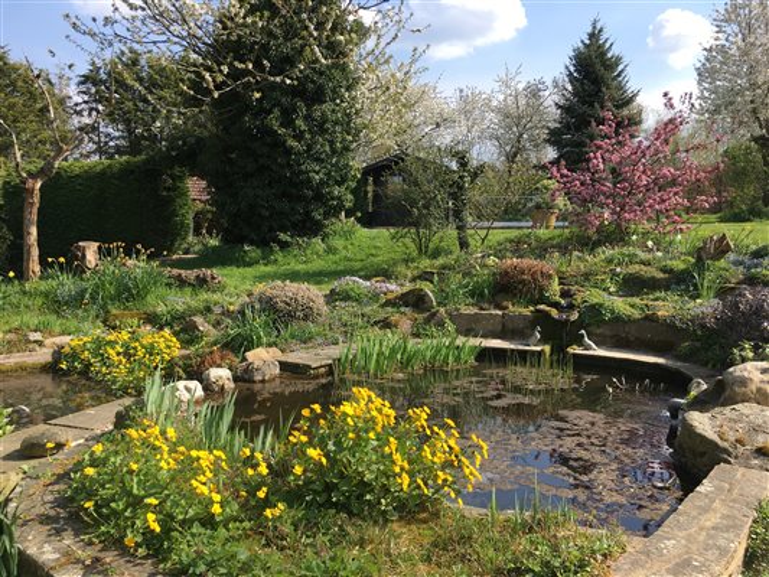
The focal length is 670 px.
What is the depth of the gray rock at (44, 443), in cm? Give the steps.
Edge pixels: (19, 453), (68, 434)
Real size ≈ 31.8 cm
Size in the image = sqrt((68 - 19)^2 + (453 - 434)^2) = 53 px
Distance = focal length * real size / size in the image = 670 * 31.8 / 53 = 402.0 cm
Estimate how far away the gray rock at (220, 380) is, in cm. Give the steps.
Edge pixels: (201, 381), (234, 381)
Real size ≈ 31.8 cm
Size in the image = 234 - 201 = 33 px
Distance = focal length * real size / size in the image = 670 * 31.8 / 33 = 645.6 cm
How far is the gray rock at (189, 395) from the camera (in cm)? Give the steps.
Edge pixels: (175, 393), (205, 393)
Real size ≈ 24.7 cm
Size in the image = 205 - 175 = 30 px
Distance = focal length * real size / size in the image = 670 * 24.7 / 30 = 551.6 cm
